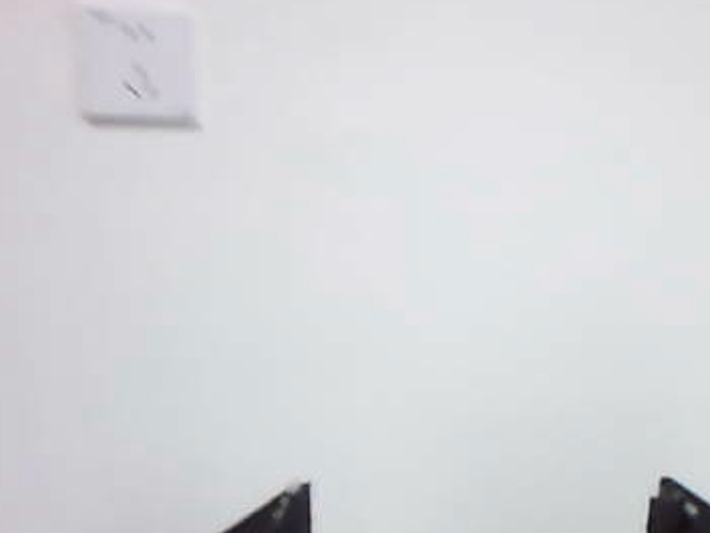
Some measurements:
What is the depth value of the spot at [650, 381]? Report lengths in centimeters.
Around 95.0 cm.
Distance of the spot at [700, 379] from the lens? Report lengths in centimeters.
Around 96.2 cm.
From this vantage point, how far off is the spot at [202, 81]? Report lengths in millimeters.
Around 799 mm.
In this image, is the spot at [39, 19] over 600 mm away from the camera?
Yes.
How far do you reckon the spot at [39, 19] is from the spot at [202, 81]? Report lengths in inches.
Around 5.0 in.
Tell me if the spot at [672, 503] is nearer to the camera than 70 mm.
No.
